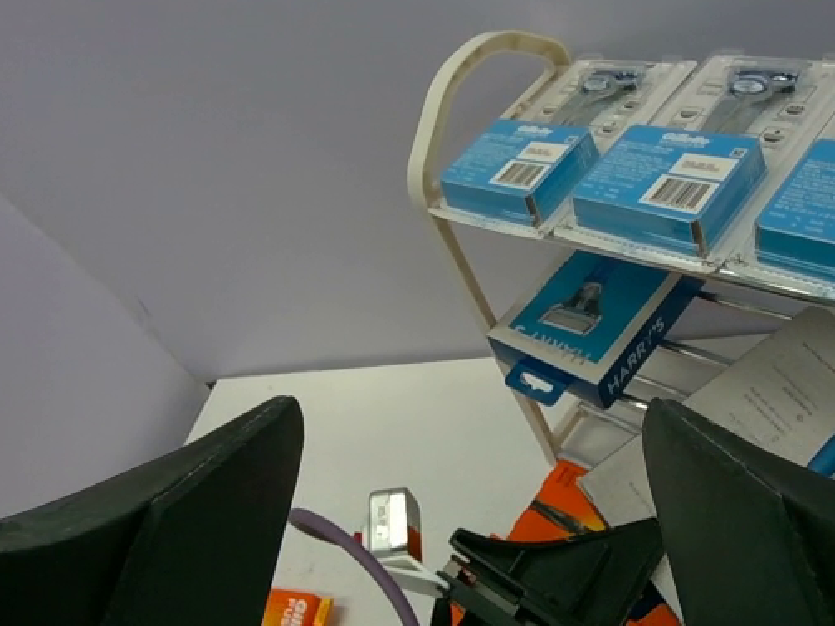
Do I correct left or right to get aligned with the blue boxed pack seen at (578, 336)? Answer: right
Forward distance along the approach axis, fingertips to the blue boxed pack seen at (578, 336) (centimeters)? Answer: 23.1
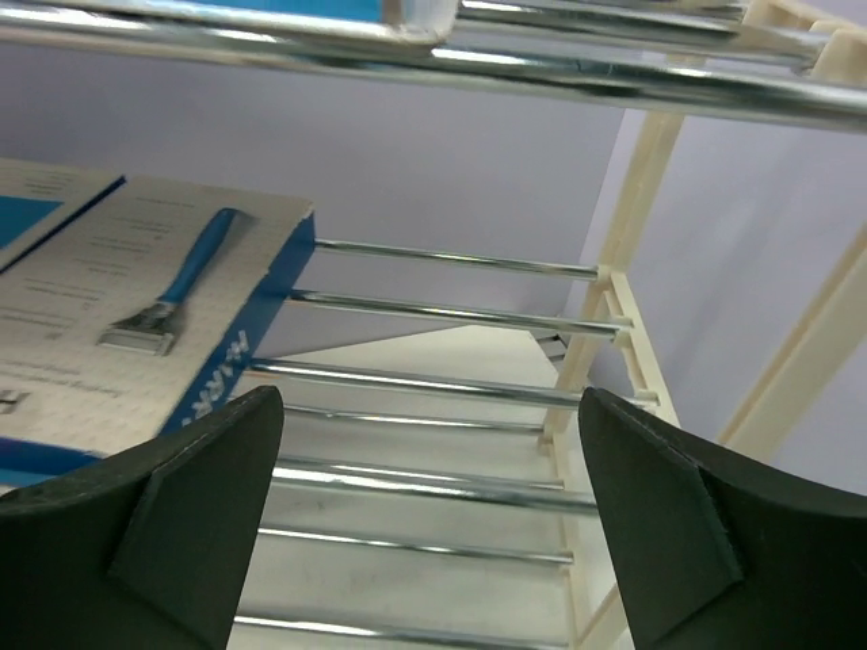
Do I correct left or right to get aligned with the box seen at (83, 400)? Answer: left
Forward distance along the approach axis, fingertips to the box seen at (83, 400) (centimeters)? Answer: 1.9
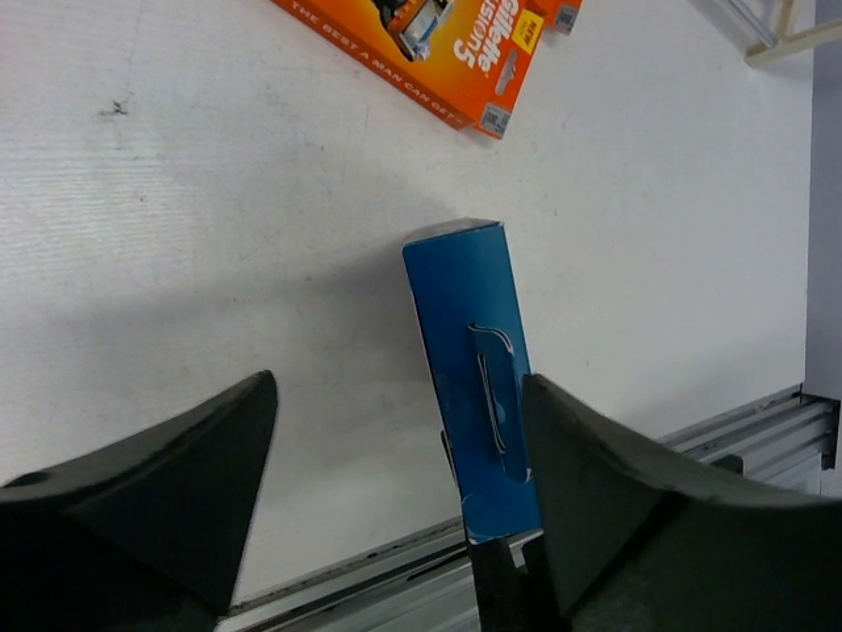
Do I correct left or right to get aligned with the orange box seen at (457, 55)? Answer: right
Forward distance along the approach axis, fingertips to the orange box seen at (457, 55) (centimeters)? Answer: 25.7
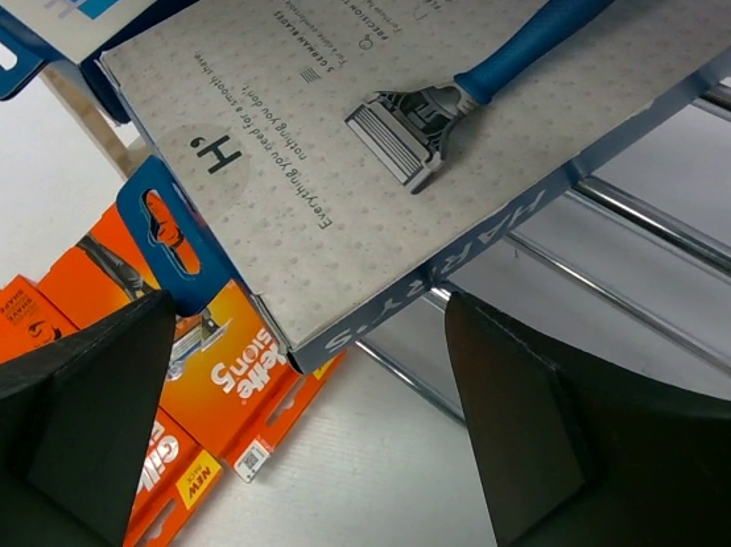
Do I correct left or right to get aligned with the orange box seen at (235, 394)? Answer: left
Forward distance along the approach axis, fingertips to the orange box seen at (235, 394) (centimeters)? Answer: 4.3
